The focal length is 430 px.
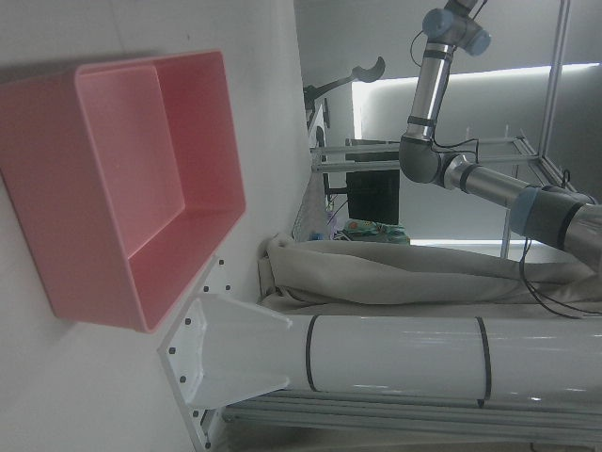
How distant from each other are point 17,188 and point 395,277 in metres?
0.838

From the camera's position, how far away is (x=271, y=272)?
1.085 metres

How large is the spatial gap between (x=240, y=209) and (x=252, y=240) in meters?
0.370

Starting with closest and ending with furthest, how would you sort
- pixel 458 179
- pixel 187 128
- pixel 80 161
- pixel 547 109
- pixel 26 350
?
pixel 80 161
pixel 26 350
pixel 187 128
pixel 458 179
pixel 547 109

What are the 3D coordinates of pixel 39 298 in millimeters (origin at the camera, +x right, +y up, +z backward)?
(-245, -69, -402)

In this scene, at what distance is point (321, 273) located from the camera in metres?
1.032

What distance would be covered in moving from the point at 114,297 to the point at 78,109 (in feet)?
0.545

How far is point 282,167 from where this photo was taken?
1.365 meters

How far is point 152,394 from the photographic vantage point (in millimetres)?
593

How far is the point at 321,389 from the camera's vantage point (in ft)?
2.251

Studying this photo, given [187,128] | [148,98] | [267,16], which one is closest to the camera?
[148,98]

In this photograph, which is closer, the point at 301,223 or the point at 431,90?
the point at 431,90

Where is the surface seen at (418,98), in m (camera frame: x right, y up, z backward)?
(0.336, 0.367, -1.270)

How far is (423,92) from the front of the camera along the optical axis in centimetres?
125.3

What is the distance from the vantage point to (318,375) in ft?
2.199

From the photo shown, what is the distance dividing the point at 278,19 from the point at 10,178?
1165mm

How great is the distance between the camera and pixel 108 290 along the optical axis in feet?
1.275

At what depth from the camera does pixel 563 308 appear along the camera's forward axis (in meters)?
0.978

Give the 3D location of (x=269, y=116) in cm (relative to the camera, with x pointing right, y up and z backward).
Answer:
(-9.4, 30.2, -121.3)

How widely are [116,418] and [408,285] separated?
71.1 cm

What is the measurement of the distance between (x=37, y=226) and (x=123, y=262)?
0.272 ft

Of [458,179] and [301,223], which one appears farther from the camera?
[301,223]

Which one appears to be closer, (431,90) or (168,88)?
(168,88)
